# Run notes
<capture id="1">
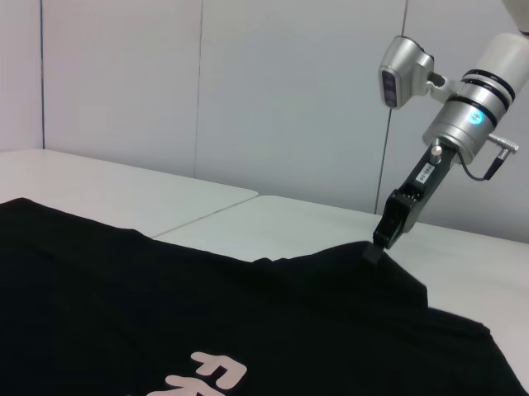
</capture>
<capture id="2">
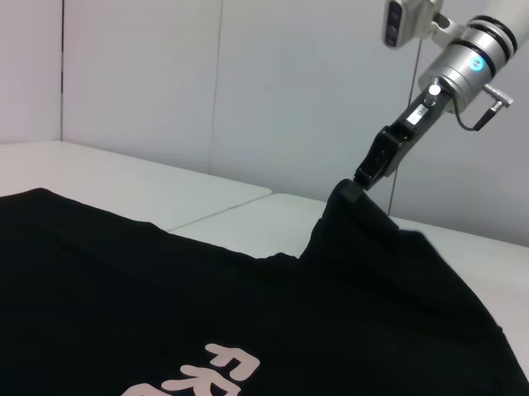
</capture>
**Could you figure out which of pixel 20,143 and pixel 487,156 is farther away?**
pixel 20,143

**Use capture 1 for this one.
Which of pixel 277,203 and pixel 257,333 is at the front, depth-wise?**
pixel 257,333

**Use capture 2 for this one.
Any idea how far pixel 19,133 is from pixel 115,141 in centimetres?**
19.6

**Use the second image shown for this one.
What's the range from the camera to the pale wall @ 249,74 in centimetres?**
92.7

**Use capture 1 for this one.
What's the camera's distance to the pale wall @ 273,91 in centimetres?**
89.6

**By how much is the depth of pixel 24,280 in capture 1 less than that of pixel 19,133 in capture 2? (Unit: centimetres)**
58.0

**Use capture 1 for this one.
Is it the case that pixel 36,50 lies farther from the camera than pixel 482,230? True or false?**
true

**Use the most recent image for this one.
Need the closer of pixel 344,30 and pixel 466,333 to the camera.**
pixel 466,333

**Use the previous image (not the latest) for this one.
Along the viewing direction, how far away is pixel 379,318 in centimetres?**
46.1

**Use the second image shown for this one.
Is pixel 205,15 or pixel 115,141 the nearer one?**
pixel 205,15

